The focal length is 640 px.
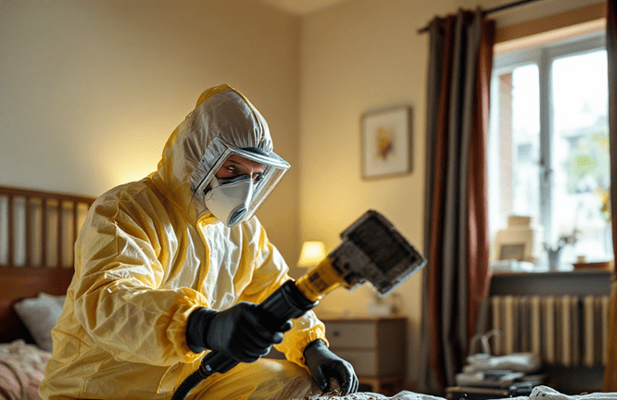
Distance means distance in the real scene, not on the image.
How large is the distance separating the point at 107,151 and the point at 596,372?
3211mm

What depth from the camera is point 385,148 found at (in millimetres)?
4707

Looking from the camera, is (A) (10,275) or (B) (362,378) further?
(B) (362,378)

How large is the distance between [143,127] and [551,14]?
270 centimetres

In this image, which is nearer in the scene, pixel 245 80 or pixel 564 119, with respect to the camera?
pixel 564 119

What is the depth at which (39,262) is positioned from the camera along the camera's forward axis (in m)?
3.60

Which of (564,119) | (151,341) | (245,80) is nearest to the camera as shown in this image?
(151,341)

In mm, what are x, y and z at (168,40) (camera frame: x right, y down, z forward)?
(-967, -1101, 4375)

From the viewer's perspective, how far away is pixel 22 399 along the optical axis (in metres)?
2.37

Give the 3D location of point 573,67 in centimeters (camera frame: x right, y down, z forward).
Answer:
(168, -84, 402)

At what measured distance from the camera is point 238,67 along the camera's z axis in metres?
4.82

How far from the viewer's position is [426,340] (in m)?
4.16

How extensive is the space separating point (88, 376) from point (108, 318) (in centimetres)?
38

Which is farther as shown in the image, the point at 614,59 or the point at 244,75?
the point at 244,75

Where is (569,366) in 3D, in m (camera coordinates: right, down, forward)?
(1.53, 0.98, 3.72)

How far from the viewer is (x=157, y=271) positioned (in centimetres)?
137

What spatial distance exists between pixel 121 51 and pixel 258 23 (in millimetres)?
1303

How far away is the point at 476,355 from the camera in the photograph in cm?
380

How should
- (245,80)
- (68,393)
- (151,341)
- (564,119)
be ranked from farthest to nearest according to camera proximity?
1. (245,80)
2. (564,119)
3. (68,393)
4. (151,341)

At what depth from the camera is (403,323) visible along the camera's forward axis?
4406 millimetres

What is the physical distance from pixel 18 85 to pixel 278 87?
210 cm

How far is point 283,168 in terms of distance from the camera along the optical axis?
163 cm

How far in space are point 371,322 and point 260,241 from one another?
7.85 ft
